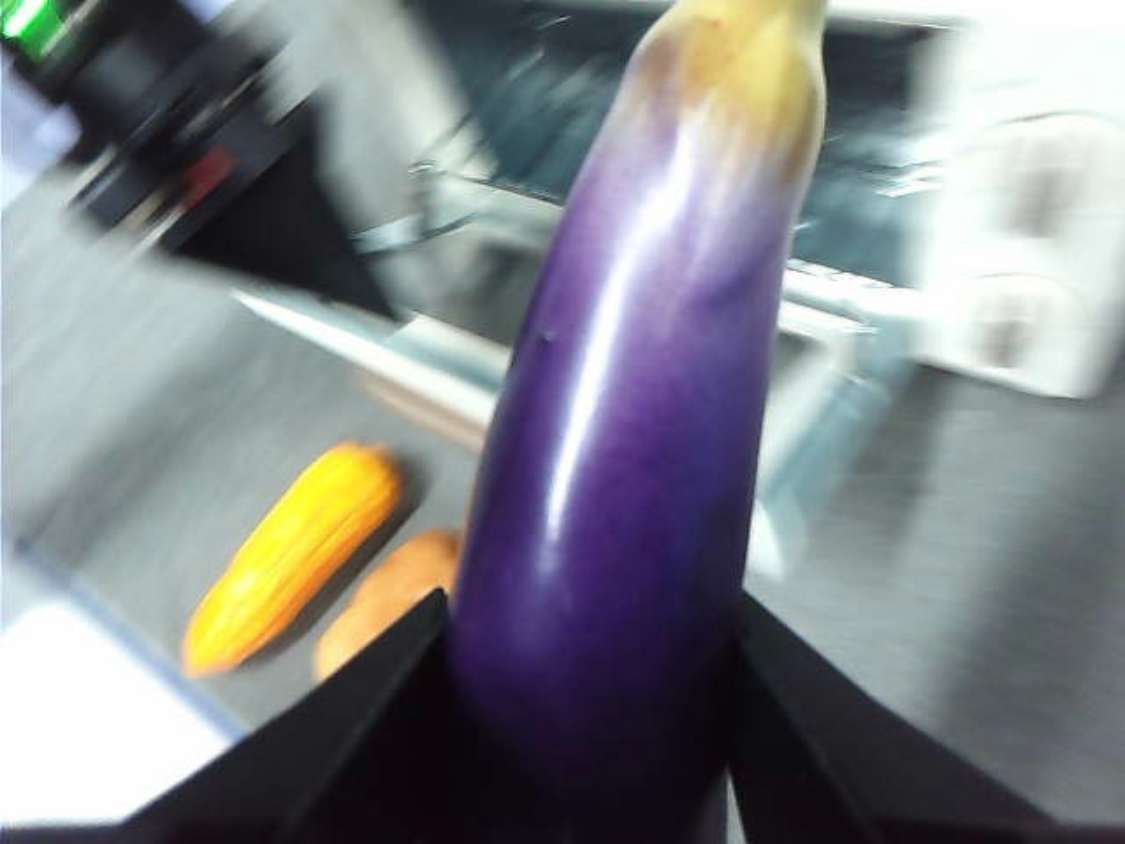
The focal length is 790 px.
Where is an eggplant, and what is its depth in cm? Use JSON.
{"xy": [642, 403], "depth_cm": 8.7}
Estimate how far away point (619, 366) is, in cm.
8.8
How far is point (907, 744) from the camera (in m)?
0.076
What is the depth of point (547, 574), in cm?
8.6
